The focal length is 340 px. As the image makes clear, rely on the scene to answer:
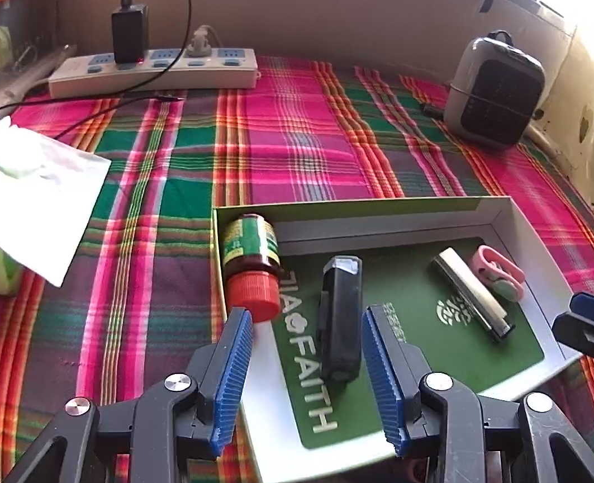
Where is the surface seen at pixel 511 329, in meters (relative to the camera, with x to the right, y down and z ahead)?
(0.146, 0.062, 0.198)

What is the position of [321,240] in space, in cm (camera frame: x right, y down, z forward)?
(1.6, -0.1, 22.7)

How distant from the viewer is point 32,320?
0.523 feet

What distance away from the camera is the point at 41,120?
0.919ft

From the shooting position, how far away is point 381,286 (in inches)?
8.61

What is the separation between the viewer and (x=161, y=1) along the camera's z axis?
16.09 inches

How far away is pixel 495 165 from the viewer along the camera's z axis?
36.3cm

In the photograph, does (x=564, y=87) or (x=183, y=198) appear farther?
(x=564, y=87)

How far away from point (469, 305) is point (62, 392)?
25.8cm

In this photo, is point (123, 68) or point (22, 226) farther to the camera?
point (123, 68)

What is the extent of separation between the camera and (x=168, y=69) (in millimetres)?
326

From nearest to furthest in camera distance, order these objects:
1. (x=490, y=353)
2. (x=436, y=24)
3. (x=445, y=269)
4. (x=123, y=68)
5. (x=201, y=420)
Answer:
(x=201, y=420)
(x=490, y=353)
(x=445, y=269)
(x=123, y=68)
(x=436, y=24)

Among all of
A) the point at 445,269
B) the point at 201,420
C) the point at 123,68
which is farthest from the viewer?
the point at 123,68

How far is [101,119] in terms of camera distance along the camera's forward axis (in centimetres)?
29.5

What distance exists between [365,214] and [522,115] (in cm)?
29.6

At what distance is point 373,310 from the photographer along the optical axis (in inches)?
4.41

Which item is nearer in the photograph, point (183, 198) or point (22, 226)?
point (22, 226)

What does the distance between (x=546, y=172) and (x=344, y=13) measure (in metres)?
0.387

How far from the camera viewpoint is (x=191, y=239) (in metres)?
0.218

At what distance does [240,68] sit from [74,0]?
0.366m

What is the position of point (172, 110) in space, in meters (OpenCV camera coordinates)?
(-0.127, -0.131, 0.315)

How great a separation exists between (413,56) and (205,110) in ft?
1.196

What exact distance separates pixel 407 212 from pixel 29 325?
0.850 ft
